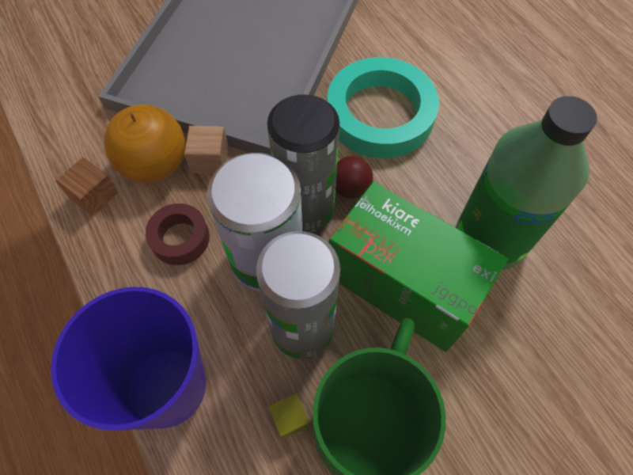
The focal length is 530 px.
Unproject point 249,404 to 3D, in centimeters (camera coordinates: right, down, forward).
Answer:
(-5.3, 13.4, 42.3)

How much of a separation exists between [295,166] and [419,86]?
217mm

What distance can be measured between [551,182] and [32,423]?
1026 mm

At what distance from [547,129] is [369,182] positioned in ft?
0.576

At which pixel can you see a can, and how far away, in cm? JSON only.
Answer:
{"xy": [253, 208], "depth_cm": 36.4}

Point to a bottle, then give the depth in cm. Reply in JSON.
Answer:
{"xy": [530, 180], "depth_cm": 36.4}

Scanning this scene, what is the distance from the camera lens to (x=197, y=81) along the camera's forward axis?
571 millimetres

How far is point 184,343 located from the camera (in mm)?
413

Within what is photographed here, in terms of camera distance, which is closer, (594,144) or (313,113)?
(313,113)

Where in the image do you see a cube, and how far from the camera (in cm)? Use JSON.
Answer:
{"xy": [87, 186], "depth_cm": 47.6}

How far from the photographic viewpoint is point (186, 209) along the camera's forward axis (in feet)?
1.580

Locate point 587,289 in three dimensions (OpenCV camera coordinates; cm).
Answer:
(23.9, 4.6, 46.8)

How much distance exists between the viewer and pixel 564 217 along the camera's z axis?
50.1cm

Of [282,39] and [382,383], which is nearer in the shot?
[382,383]

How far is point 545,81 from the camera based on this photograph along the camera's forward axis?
57.7 centimetres

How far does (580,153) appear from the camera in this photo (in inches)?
14.00

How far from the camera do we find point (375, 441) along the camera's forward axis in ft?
1.336

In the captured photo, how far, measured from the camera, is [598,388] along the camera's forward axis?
430mm

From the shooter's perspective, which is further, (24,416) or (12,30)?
(24,416)

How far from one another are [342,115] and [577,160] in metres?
0.236
